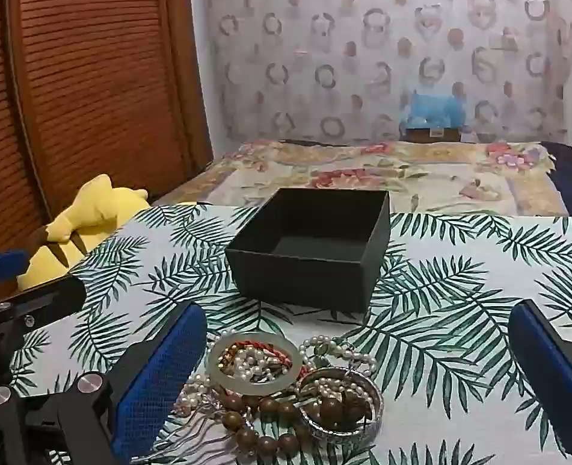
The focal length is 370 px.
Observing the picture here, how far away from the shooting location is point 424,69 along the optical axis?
1.87m

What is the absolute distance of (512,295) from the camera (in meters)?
0.28

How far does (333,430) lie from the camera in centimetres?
21.0

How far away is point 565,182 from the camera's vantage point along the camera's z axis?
3.226ft

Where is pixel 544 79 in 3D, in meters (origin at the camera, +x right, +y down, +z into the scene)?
(1.411, -0.851, 1.567)

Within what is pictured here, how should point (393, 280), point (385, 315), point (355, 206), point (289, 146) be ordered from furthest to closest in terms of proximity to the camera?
point (289, 146), point (355, 206), point (393, 280), point (385, 315)

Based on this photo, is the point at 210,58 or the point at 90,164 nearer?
the point at 90,164

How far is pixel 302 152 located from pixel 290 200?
1194 millimetres

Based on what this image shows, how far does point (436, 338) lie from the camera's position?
26.9cm

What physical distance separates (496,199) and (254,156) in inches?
38.47

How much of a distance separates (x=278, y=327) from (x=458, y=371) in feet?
0.51

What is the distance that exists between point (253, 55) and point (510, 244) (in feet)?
7.24

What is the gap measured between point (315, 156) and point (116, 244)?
44.80 inches

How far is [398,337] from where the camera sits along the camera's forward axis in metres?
0.28

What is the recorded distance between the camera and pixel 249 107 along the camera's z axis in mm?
2367

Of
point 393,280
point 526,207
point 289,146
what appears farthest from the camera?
point 289,146

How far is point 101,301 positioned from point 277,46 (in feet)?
6.87

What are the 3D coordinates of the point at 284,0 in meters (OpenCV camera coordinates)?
(-0.064, -1.382, 1.927)

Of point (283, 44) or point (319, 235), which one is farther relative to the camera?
point (283, 44)

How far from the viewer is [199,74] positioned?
2.38 meters

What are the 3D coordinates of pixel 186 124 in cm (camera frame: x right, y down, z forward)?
(-44.0, -44.8, 151.7)

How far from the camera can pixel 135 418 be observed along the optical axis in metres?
0.07

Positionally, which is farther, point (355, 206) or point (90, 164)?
point (90, 164)
